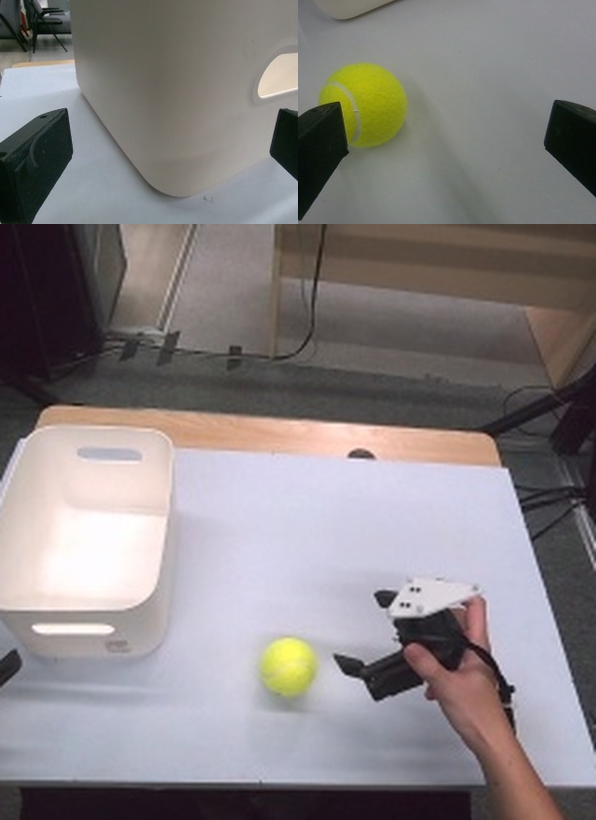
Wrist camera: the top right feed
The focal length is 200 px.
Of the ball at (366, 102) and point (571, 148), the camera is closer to point (571, 148).
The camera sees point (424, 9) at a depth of 28.1 centimeters.
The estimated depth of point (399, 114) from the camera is 15.2 centimeters.
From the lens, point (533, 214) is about 15.6 centimeters away.
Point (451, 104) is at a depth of 20.2 centimeters.
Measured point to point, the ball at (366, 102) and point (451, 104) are 9.2 centimeters apart.
